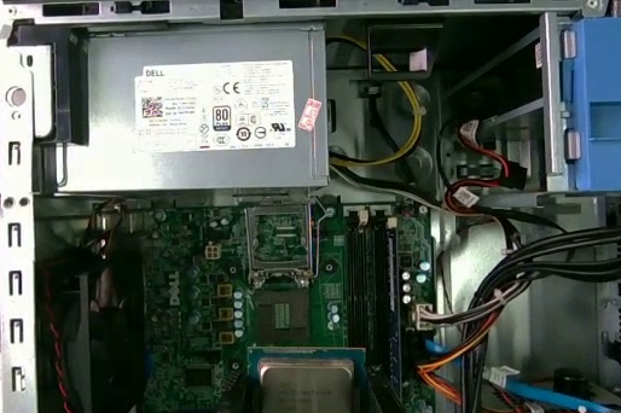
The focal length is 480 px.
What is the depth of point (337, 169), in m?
0.36
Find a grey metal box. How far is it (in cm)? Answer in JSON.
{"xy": [129, 155], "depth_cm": 23.3}
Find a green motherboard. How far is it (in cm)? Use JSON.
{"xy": [309, 275], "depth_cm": 36.9}
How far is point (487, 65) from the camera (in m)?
0.30
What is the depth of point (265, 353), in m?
0.15
